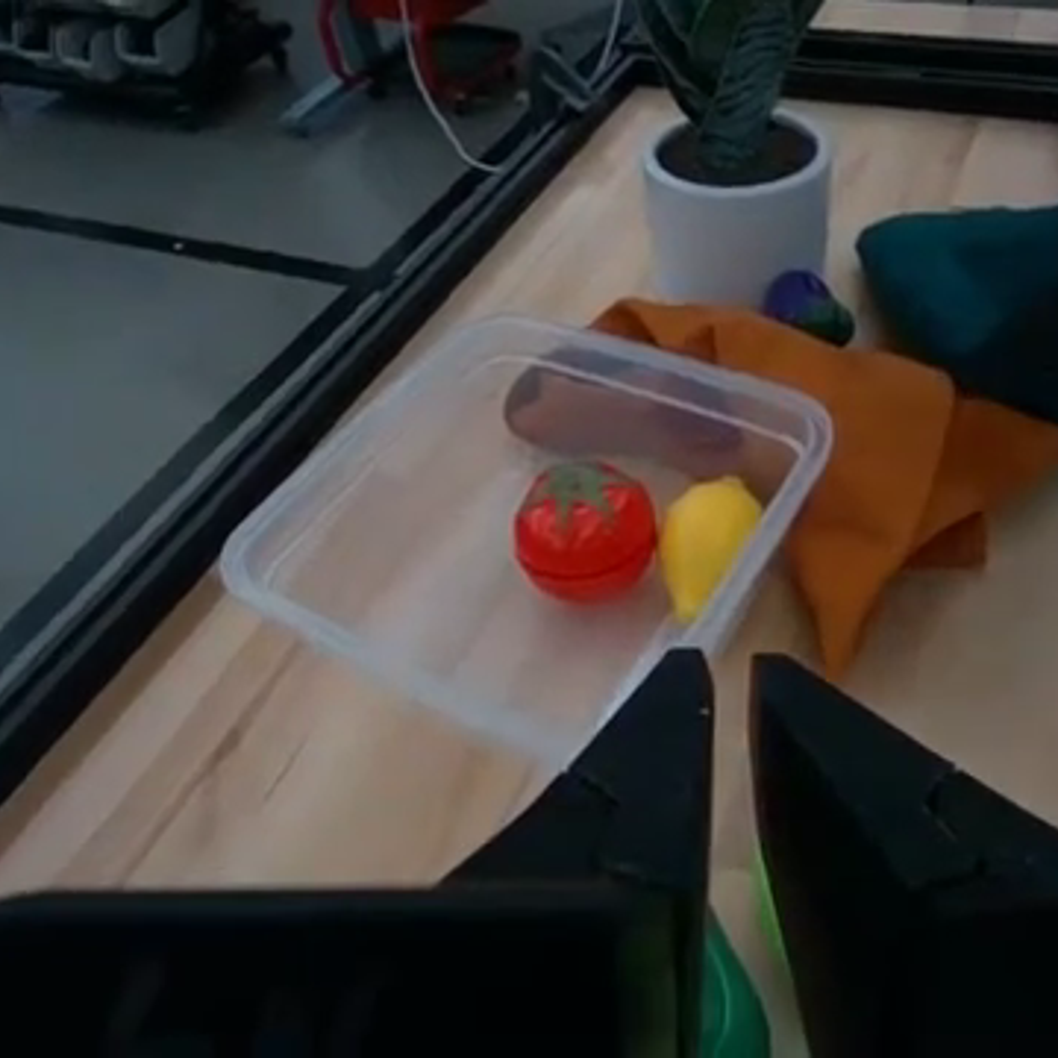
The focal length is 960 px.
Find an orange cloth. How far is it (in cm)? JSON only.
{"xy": [941, 454], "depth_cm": 36.2}
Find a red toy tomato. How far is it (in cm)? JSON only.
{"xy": [589, 518], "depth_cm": 34.6}
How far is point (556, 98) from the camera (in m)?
0.686
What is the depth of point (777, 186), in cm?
44.8
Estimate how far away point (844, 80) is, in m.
0.669
